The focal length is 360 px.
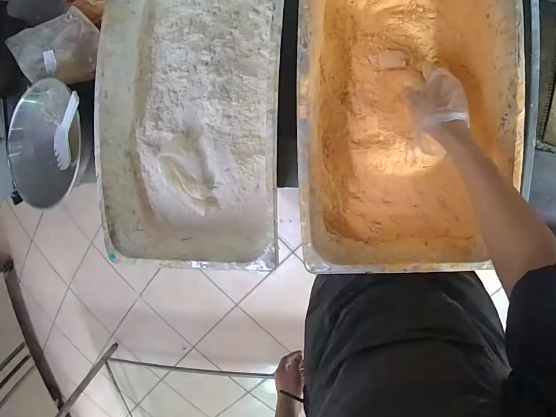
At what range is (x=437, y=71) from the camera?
44.8 cm

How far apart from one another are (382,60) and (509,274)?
1.261 ft

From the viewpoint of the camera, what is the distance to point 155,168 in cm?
63.7

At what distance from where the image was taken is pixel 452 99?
43.5 cm

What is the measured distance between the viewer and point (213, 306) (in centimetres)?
165.9

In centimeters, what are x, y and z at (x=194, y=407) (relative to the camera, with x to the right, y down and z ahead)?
(-55.4, 112.3, 183.1)

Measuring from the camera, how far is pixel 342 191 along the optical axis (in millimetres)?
603

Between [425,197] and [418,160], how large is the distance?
0.068 meters

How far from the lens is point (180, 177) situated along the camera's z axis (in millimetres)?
598

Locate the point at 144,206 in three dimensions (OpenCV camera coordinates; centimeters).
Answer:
(-26.4, -1.2, 66.3)

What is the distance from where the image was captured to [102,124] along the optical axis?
53.8cm

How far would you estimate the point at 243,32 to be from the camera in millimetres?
573

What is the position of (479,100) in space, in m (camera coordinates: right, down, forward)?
(0.327, -0.198, 0.519)

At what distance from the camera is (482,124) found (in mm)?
520

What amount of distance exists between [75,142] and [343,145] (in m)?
0.538
